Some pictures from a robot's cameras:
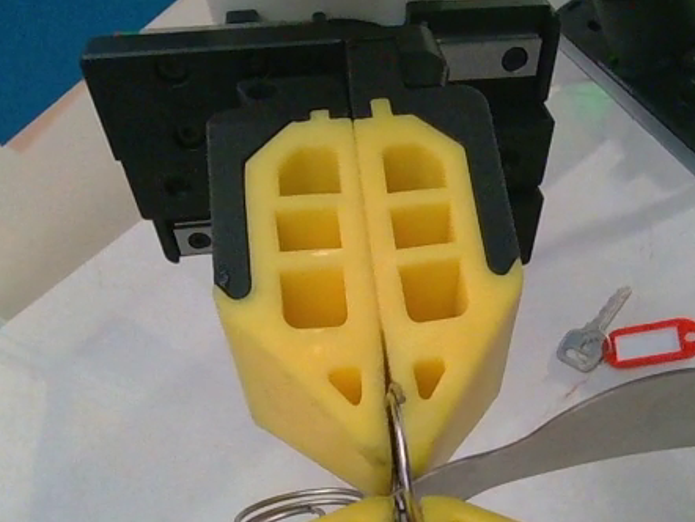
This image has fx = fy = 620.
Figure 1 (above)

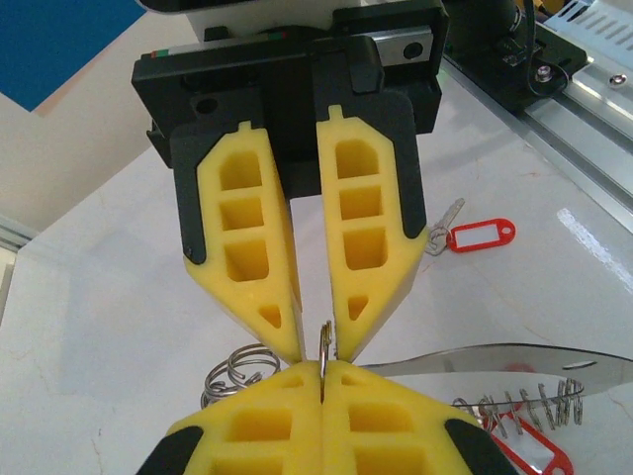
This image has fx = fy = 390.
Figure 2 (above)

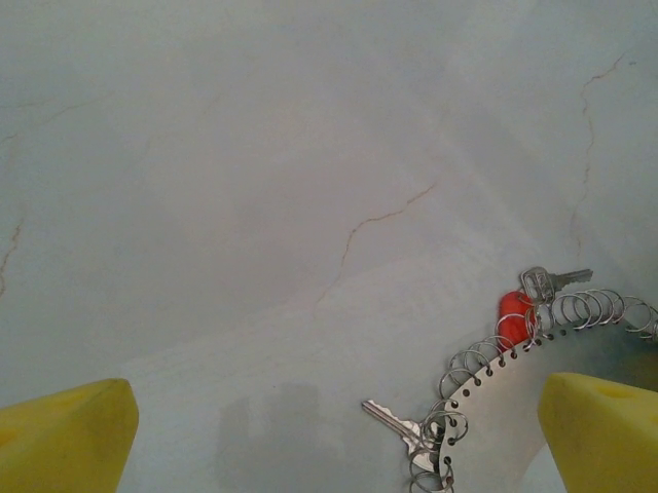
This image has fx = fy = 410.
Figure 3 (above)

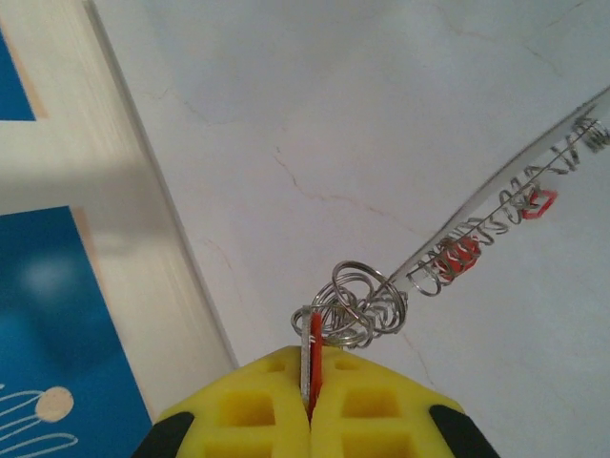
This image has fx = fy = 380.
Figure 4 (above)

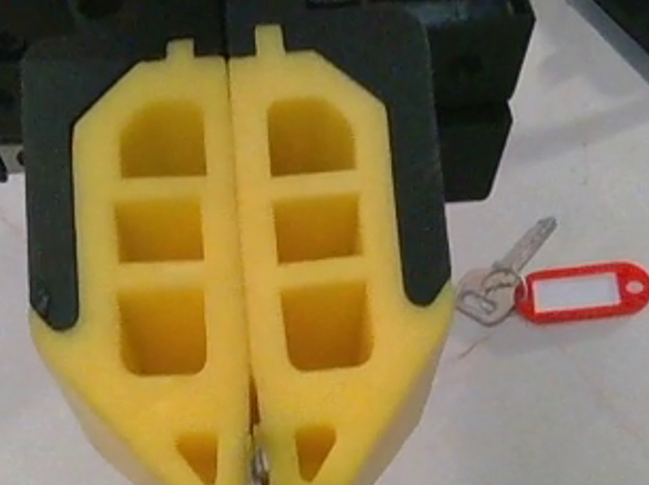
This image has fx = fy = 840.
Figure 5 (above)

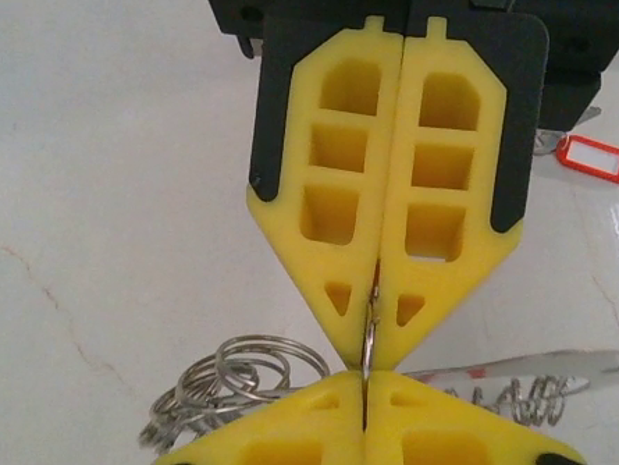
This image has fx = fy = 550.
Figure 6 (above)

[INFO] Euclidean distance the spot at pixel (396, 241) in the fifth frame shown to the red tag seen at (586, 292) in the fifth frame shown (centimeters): 23.0
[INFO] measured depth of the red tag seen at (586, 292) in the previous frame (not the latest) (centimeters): 31.5
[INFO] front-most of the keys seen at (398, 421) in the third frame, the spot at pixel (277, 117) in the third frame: keys seen at (398, 421) in the third frame
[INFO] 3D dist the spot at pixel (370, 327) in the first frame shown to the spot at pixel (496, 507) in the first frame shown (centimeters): 23.9
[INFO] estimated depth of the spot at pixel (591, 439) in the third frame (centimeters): 7.6
